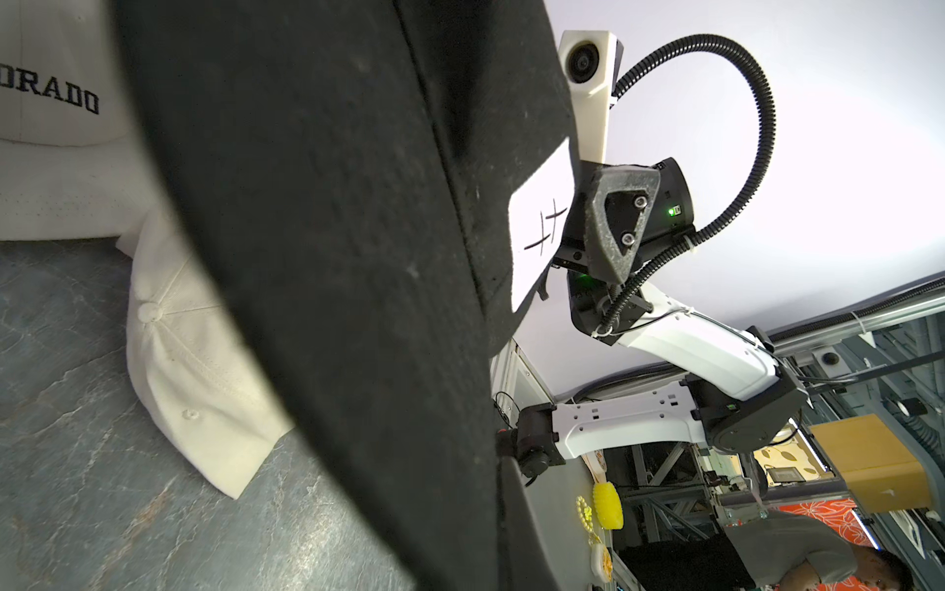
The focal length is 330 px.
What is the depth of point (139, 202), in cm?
30.0
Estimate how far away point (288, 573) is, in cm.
29.6
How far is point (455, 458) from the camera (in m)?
0.061
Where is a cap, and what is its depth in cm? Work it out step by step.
Location: (198, 380)
Edges: (133, 265), (253, 475)
Size in the image = sqrt((253 - 133)^2 + (475 - 265)^2) = 242 px
Real size ≈ 18.7 cm
Depth = focal length * real size / size in the image = 330 * 18.7 / 242 = 25.5 cm
